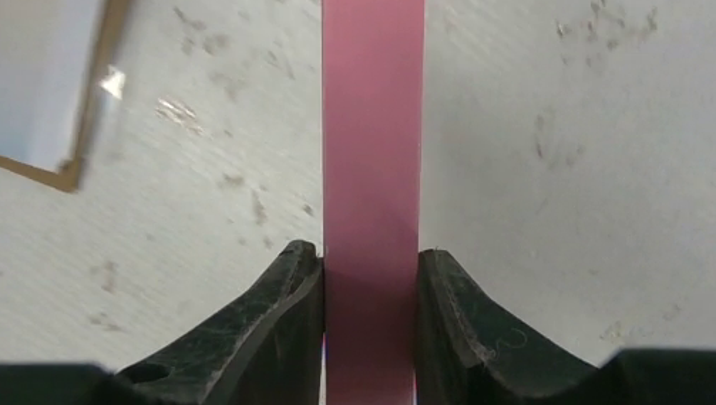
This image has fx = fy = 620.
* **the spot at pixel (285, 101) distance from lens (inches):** 10
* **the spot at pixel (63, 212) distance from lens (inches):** 11
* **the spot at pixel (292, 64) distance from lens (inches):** 10
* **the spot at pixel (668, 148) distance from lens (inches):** 9
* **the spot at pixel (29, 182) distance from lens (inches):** 10
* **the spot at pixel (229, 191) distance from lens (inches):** 10
